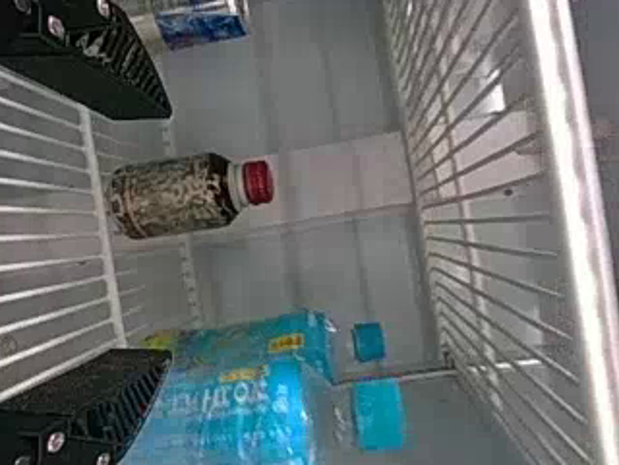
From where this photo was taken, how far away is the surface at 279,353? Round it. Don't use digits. thirteen inches
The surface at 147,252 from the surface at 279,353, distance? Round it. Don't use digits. seven inches
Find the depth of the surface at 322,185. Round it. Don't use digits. nineteen inches
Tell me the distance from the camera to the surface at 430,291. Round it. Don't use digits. nineteen inches
